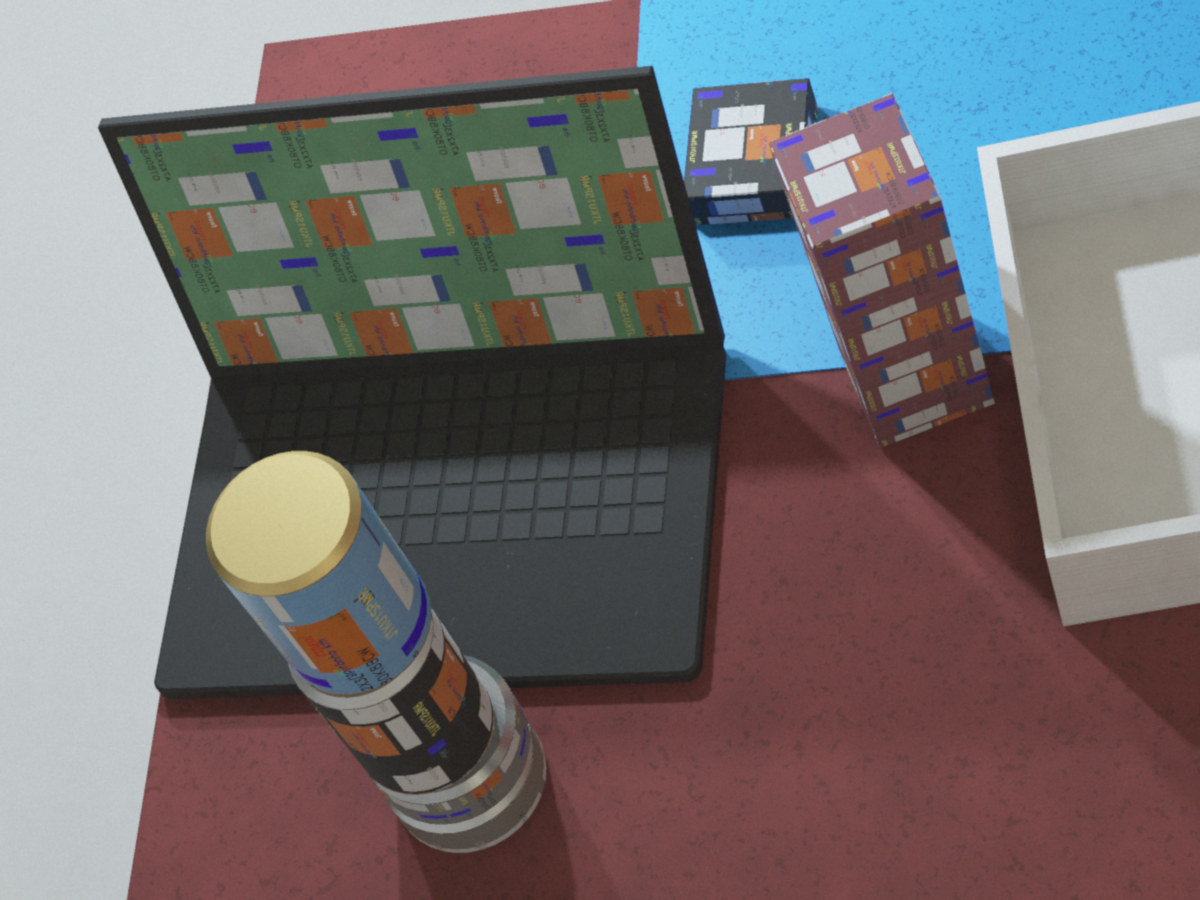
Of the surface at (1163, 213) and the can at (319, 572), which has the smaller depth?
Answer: can at (319, 572)
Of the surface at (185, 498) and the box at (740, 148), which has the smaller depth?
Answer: box at (740, 148)
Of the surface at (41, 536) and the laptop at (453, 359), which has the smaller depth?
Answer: laptop at (453, 359)
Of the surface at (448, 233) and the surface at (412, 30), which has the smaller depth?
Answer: surface at (448, 233)
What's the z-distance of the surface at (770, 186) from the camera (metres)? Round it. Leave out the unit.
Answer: 1.6
